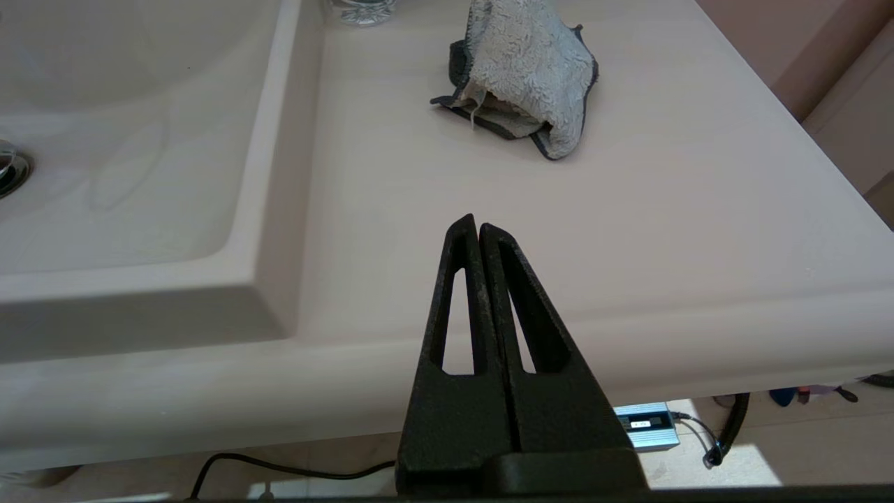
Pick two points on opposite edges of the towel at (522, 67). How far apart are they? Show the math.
True span ≈ 9.5 cm
Endpoints: (461, 39), (586, 97)
Span in the image = √((586 - 461)² + (97 - 39)²) = 138 px
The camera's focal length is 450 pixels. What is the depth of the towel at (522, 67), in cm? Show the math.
Depth = focal length · true span / span in the image = 450 · 9.5 / 138 = 31.0 cm
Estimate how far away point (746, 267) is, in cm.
26.7
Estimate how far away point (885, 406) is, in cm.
103.2
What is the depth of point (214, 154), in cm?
34.9
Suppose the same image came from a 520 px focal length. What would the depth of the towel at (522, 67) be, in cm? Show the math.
Depth = focal length · true span / span in the image = 520 · 9.5 / 138 = 35.8 cm
